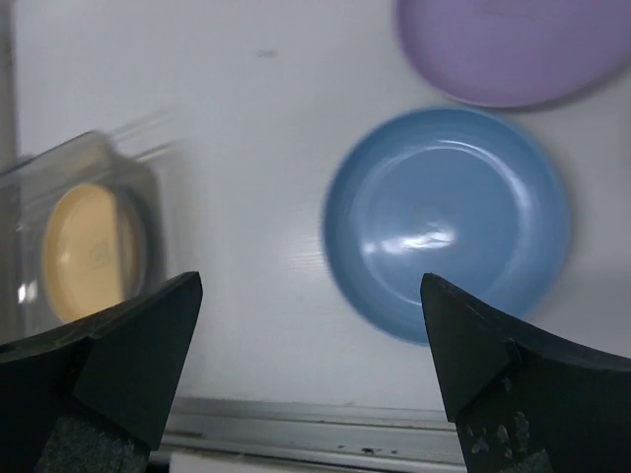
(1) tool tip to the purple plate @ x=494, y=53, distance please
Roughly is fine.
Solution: 0.29 m.
